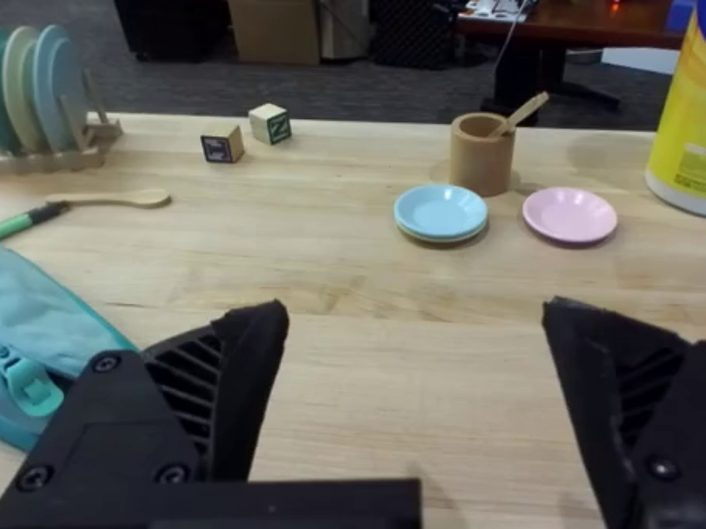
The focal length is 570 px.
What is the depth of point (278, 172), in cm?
55.7
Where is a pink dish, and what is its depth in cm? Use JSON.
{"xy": [568, 214], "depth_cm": 49.0}
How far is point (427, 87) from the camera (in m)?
2.918
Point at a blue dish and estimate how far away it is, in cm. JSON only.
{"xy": [441, 210], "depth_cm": 49.0}
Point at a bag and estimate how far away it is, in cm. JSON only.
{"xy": [6, 334], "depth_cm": 28.2}
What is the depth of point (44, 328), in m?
0.301
